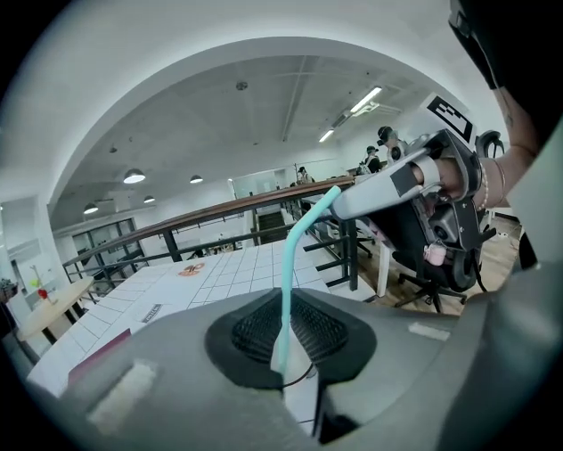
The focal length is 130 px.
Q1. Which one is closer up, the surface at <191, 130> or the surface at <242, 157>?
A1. The surface at <191, 130>

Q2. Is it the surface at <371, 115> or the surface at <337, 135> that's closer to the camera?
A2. The surface at <371, 115>

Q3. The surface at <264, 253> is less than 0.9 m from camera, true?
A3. Yes

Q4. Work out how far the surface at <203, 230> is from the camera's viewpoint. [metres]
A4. Approx. 5.40 m

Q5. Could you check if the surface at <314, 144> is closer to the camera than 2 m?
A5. No

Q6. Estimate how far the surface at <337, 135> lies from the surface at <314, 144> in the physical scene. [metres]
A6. Approx. 1.20 m

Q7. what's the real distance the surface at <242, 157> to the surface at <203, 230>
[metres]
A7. Approx. 3.49 m

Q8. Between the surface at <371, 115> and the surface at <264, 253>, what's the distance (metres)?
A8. Approx. 6.05 m

